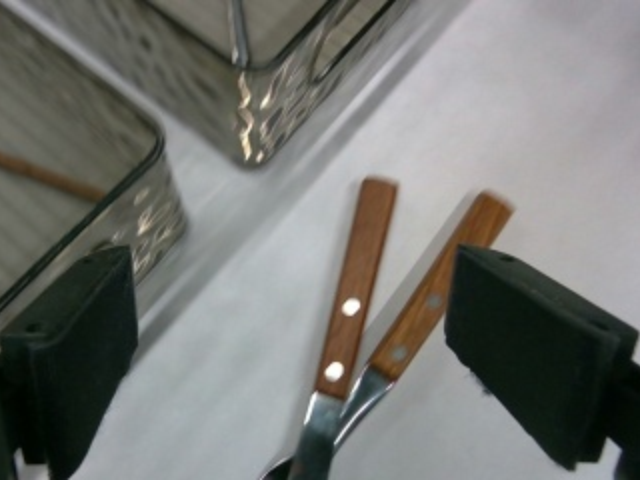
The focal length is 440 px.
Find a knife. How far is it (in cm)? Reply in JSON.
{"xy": [375, 211], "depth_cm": 19.3}
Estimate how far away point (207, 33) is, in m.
0.229
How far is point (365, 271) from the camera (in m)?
0.186
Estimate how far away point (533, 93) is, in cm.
22.4
